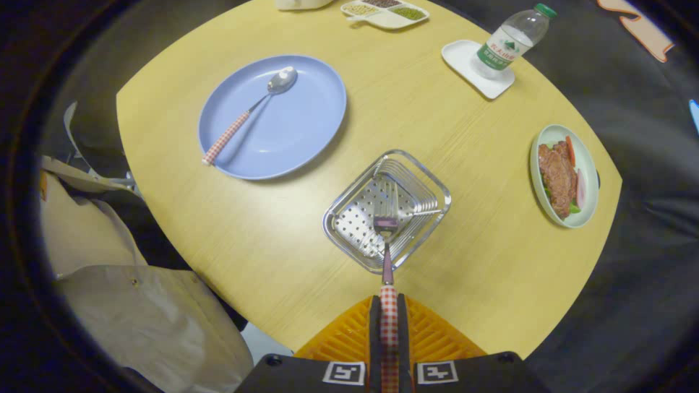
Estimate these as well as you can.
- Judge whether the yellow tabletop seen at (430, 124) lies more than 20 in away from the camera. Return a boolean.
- False
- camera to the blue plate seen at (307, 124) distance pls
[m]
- 0.313 m.
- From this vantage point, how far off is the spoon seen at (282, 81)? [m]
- 0.315 m.
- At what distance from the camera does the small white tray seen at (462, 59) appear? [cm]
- 33.5 cm.
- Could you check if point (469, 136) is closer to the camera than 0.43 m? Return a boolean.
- True
